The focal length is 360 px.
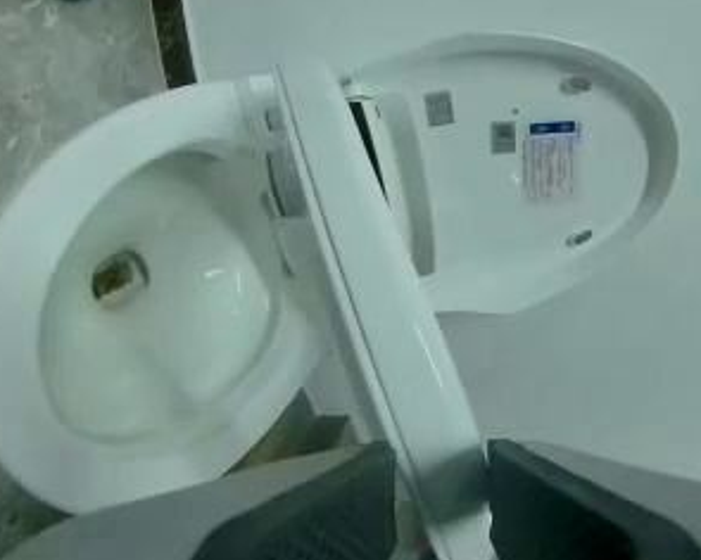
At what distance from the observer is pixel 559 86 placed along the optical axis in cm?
43.7

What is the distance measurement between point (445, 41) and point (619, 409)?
0.93 metres

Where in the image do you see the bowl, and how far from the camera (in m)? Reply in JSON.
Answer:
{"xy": [131, 304], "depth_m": 0.524}

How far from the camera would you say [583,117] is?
0.45 metres

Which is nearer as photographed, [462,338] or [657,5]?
[657,5]

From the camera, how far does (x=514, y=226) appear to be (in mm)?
550

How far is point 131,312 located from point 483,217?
56.0 centimetres

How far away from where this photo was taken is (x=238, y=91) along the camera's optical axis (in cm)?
34.7

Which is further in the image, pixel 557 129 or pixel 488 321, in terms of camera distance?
pixel 488 321

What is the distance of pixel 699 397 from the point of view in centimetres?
64.3

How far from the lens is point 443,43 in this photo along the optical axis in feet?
1.33

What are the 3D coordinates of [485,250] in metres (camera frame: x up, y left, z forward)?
(0.050, -0.227, 0.574)

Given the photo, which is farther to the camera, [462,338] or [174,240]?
[462,338]

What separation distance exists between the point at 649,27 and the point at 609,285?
0.51m

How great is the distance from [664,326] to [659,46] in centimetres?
59.3

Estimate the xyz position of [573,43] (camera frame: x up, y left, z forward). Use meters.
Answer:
(0.329, -0.288, 0.369)

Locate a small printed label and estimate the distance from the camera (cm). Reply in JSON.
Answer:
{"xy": [552, 164], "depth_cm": 49.6}

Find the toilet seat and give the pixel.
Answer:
[371,304]

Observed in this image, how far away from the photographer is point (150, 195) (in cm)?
47.7

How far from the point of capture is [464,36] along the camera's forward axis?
384 millimetres
